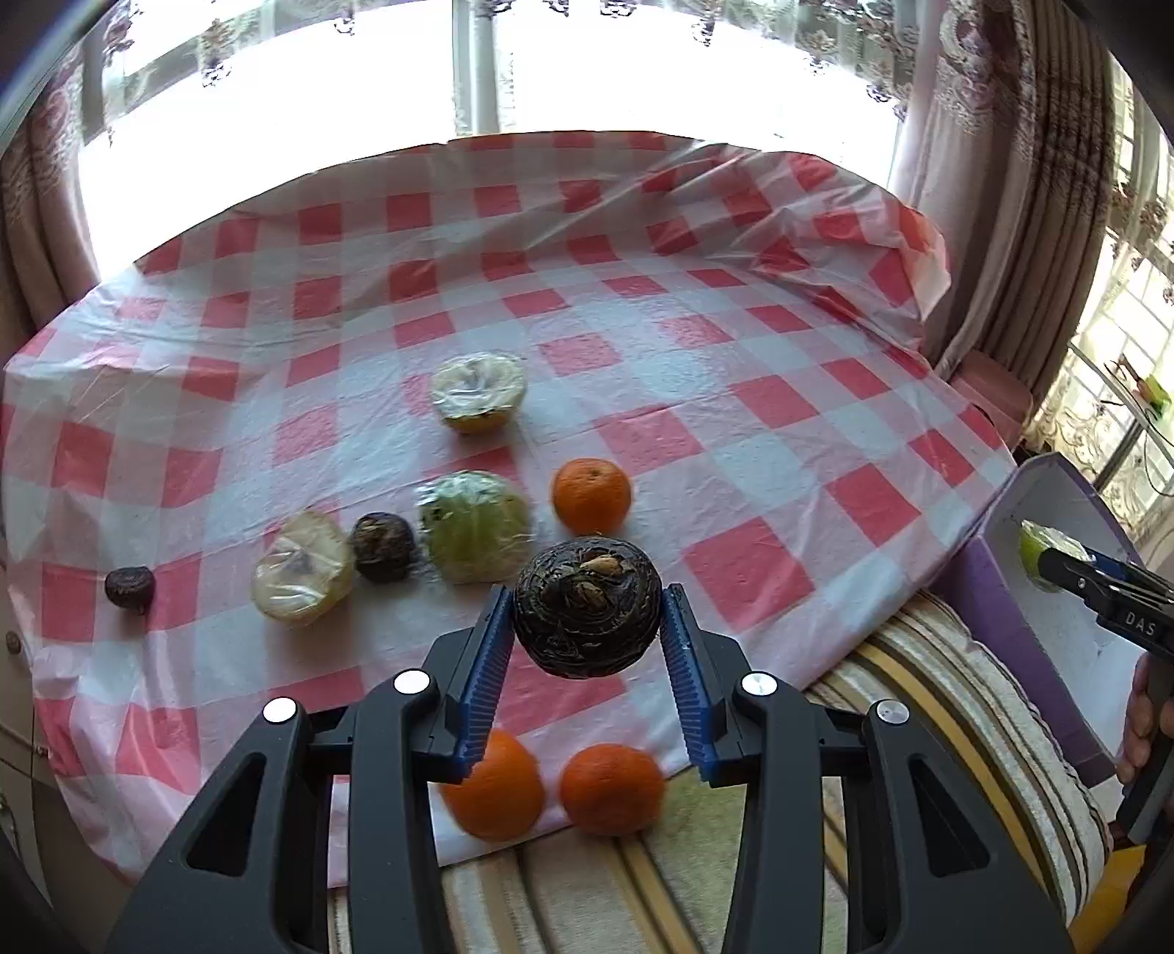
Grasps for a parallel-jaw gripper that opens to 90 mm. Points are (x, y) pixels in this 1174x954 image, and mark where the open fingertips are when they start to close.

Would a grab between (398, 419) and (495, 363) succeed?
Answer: No

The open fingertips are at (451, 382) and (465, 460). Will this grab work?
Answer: Yes

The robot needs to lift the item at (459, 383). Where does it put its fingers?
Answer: [[422, 424], [542, 400]]

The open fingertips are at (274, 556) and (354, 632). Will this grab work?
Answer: Yes

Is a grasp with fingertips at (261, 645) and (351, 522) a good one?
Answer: Yes

